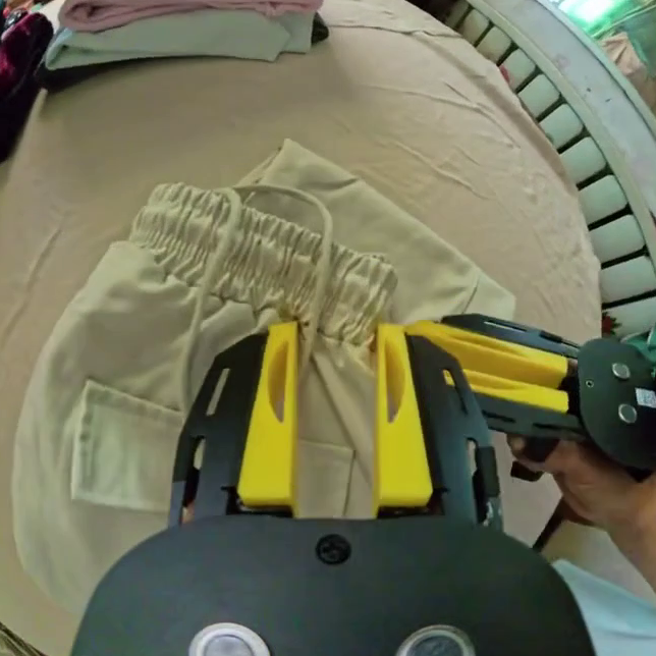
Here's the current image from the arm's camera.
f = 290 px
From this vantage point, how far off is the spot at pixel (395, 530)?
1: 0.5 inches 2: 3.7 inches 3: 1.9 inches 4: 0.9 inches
3
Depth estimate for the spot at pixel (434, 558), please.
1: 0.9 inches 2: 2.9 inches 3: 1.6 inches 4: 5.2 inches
3
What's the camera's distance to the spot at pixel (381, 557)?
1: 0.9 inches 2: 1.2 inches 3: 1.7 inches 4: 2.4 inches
3
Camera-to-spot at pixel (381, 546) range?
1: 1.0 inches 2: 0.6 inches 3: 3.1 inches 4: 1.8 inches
4
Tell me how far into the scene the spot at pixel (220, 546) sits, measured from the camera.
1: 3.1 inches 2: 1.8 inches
2
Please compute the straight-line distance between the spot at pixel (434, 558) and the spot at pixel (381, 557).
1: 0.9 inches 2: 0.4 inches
2
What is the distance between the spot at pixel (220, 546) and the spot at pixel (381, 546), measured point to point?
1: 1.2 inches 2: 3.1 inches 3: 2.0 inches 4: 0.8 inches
1
